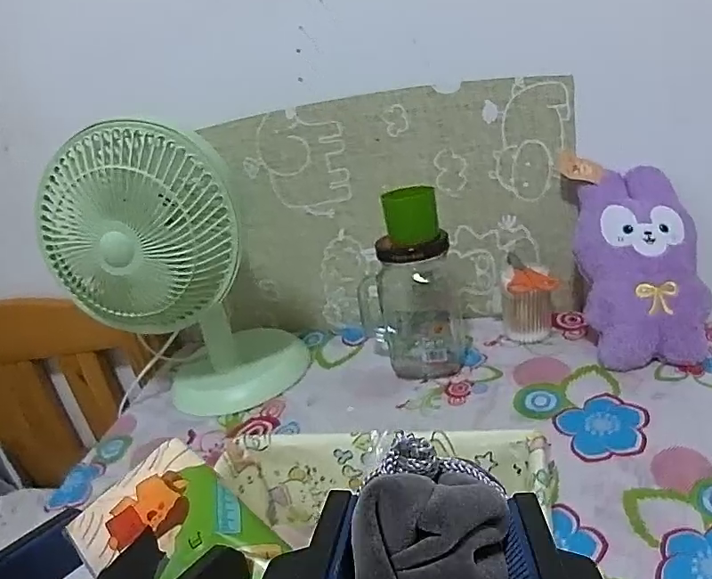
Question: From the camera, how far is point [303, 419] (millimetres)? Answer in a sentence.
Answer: The camera is separated from point [303, 419] by 530 mm.

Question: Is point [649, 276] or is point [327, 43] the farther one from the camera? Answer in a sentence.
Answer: Of point [649, 276] and point [327, 43], the one farther from the camera is point [327, 43].

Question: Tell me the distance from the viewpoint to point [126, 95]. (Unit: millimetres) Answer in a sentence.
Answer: Point [126, 95] lies at roughly 649 mm from the camera.

